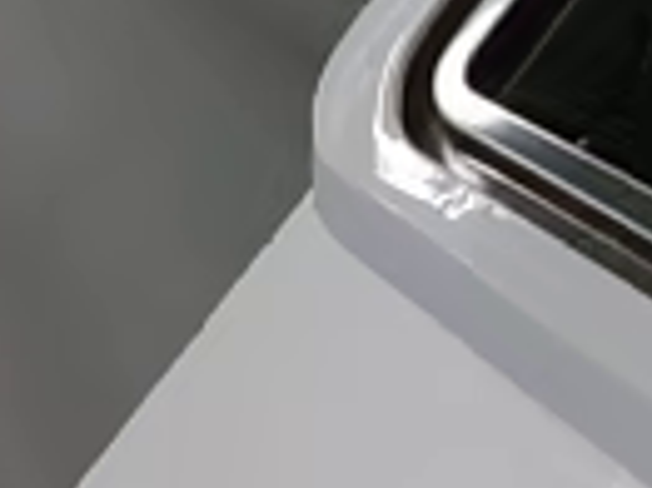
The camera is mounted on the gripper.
Estimate how far from the lens the spot at (x=281, y=2) is.
A: 886 mm B: 1542 mm
B
Using depth, how far is the spot at (x=196, y=475) from the spot at (x=350, y=385)?
A: 73 mm B: 51 mm
A
Determine whether the spot at (x=196, y=475) is positioned at a distance of less than 200 mm from the camera.
A: No B: Yes
A
